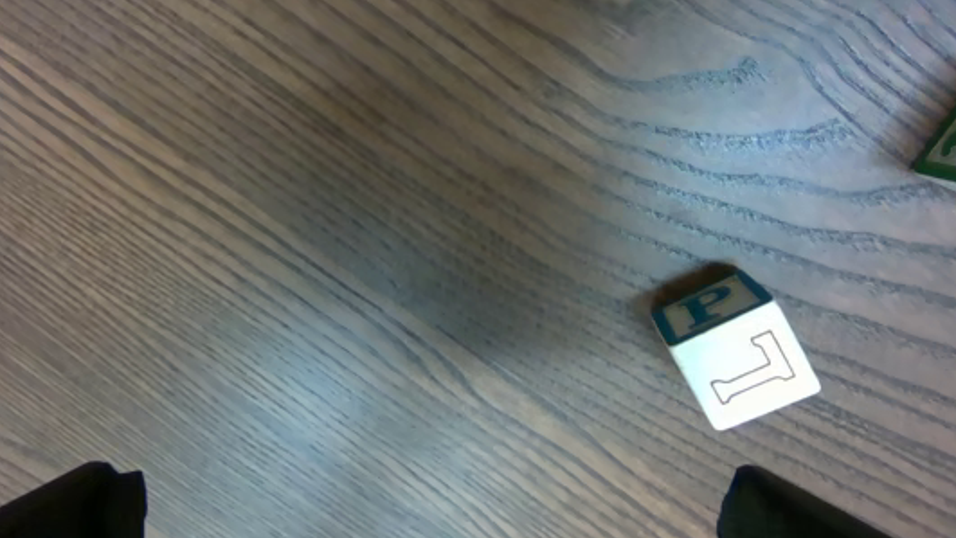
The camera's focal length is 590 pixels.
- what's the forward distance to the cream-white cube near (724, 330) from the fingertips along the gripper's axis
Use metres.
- 0.065 metres.
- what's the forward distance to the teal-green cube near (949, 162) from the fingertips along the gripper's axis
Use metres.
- 0.075 metres.
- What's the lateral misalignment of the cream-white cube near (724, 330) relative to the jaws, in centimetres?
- Right: 8.5 centimetres.
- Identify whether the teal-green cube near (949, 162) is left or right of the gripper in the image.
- Right.
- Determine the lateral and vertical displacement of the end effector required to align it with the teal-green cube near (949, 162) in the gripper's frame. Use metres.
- Right: 0.137 metres; up: 0.038 metres.
